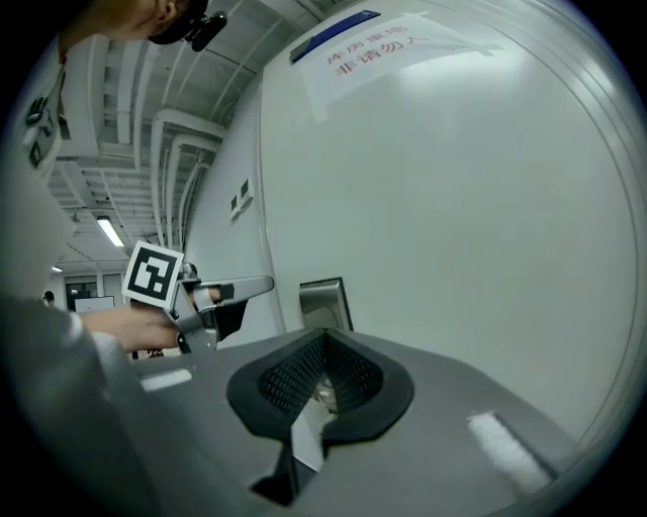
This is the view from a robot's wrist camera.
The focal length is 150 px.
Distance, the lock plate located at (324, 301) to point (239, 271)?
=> 46.6cm.
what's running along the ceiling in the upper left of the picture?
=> those are white pipes and ducts.
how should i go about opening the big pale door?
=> use the metal handle near its lower left edge and pull or push gently rather than forcing it.
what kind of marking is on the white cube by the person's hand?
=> it has a black and white square marker pattern, like a fiducial tag.
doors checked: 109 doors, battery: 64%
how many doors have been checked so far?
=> 109 doors
